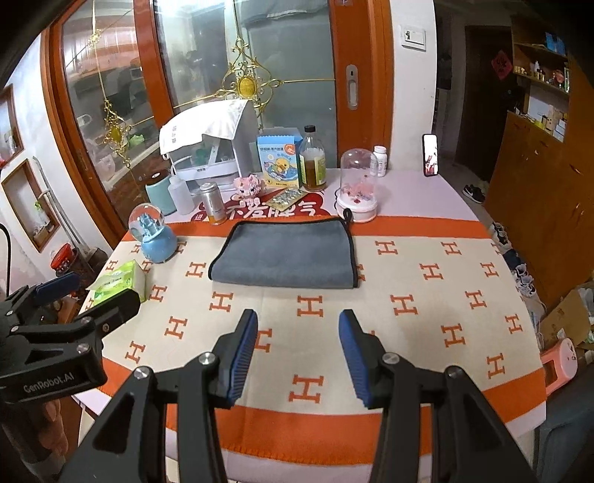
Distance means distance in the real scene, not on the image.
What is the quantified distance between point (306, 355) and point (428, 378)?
29.6cm

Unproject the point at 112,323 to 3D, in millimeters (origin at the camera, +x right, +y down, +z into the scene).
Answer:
(-107, 39, 94)

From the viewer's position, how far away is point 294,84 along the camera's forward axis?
59.8 centimetres

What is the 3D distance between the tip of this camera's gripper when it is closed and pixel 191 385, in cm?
7.7

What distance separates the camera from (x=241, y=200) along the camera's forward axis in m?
0.676

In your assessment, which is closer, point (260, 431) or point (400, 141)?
point (260, 431)

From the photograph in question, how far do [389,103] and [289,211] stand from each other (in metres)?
0.506

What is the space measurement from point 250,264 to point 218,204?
8.56 inches

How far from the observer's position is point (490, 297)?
1.148 ft

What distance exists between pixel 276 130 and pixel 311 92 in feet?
0.707

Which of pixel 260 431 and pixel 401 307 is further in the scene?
pixel 401 307

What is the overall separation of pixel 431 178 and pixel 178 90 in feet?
3.282

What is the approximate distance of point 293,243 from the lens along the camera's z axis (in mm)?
500

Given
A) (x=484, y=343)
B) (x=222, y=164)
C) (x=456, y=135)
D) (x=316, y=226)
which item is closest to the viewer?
(x=484, y=343)

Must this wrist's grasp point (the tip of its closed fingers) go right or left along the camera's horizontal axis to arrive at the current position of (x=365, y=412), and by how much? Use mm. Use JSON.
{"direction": "right", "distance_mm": 96}

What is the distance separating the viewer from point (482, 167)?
2001 millimetres

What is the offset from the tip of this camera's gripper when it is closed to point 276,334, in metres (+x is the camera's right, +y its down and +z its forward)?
(-0.037, 0.096, 0.239)

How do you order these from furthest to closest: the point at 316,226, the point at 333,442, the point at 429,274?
the point at 316,226 > the point at 429,274 > the point at 333,442

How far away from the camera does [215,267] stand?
1.449 feet

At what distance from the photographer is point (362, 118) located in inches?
25.66

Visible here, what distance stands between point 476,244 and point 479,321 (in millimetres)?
232

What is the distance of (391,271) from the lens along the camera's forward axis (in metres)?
0.436

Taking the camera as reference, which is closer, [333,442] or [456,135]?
[333,442]

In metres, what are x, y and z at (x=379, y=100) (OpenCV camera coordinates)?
(0.268, -0.507, 0.582)

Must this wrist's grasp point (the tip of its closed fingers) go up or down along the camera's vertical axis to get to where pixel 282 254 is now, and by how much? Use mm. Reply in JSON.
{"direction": "up", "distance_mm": 39}

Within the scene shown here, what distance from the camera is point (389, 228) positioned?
523mm

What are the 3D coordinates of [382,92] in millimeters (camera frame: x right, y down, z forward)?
(273, -528, 559)
